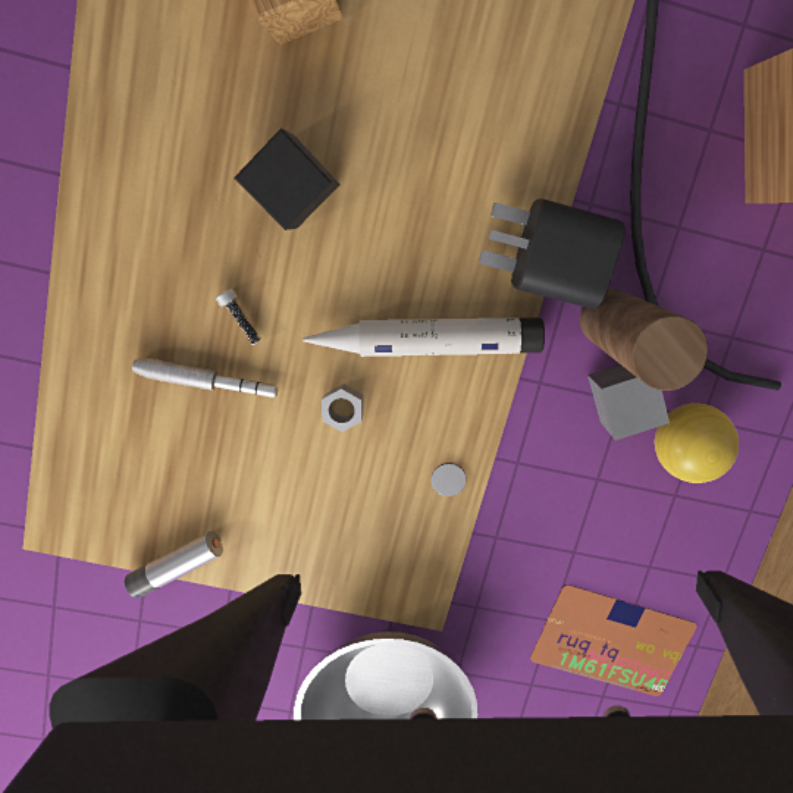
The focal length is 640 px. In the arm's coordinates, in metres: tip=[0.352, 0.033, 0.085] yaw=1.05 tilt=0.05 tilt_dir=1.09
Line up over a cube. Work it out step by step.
Cube: pixel (626, 403)
Going straight down, the gripper lands at: (464, 409)
Gap right in the image ≈ 0.076 m
Gap up in the image ≈ 0.010 m
Image right, in the arm's axes = (cos(yaw), sin(yaw)) = (cos(1.05), sin(1.05)) = (0.498, 0.867)
Image up, in the arm's axes = (-sin(yaw), cos(yaw)) = (-0.867, 0.498)
Move = gap right × image right + gap up × image up = 0.076 × (0.498, 0.867) + 0.010 × (-0.867, 0.498) = (0.029, 0.071) m
Goal = tip + move = (0.352, 0.033) + (0.029, 0.071) = (0.381, 0.104) m
Length of the move = √(0.029² + 0.071²) = 0.077 m
Lined up to begin with (within 0.02 m)? 0.077 ≥ 0.02, so no
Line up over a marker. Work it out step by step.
Marker: pixel (436, 337)
Going straight down, the gripper lands at: (464, 409)
Gap right in the image ≈ -0.014 m
Gap up in the image ≈ 0.042 m
Image right, in the arm's axes = (cos(yaw), sin(yaw)) = (cos(1.05), sin(1.05)) = (0.498, 0.867)
Image up, in the arm's axes = (-sin(yaw), cos(yaw)) = (-0.867, 0.498)
Move = gap right × image right + gap up × image up = -0.014 × (0.498, 0.867) + 0.042 × (-0.867, 0.498) = (-0.043, 0.009) m
Goal = tip + move = (0.352, 0.033) + (-0.043, 0.009) = (0.309, 0.042) m
Length of the move = √((-0.043)² + 0.009²) = 0.044 m
Lined up to begin with (within 0.02 m)? 0.044 ≥ 0.02, so no
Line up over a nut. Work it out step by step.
Nut: pixel (337, 419)
Going straight down, the gripper lands at: (464, 409)
Gap right in the image ≈ -0.064 m
Gap up in the image ≈ -0.002 m
Image right, in the arm's axes = (cos(yaw), sin(yaw)) = (cos(1.05), sin(1.05)) = (0.498, 0.867)
Image up, in the arm's axes = (-sin(yaw), cos(yaw)) = (-0.867, 0.498)
Move = gap right × image right + gap up × image up = -0.064 × (0.498, 0.867) + (-0.002) × (-0.867, 0.498) = (-0.030, -0.056) m
Goal = tip + move = (0.352, 0.033) + (-0.030, -0.056) = (0.322, -0.023) m
Length of the move = √((-0.030)² + (-0.056)²) = 0.064 m
Lined up to begin with (within 0.02 m)? 0.064 ≥ 0.02, so no
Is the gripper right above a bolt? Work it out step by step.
Bolt: pixel (238, 313)
Going straight down, the gripper lands at: (464, 409)
Gap right in the image ≈ -0.107 m
Gap up in the image ≈ 0.052 m
Image right, in the arm's axes = (cos(yaw), sin(yaw)) = (cos(1.05), sin(1.05)) = (0.498, 0.867)
Image up, in the arm's axes = (-sin(yaw), cos(yaw)) = (-0.867, 0.498)
Move = gap right × image right + gap up × image up = -0.107 × (0.498, 0.867) + 0.052 × (-0.867, 0.498) = (-0.098, -0.067) m
Goal = tip + move = (0.352, 0.033) + (-0.098, -0.067) = (0.254, -0.034) m
Length of the move = √((-0.098)² + (-0.067)²) = 0.119 m
Lined up (within 0.02 m)? 0.119 ≥ 0.02, so no
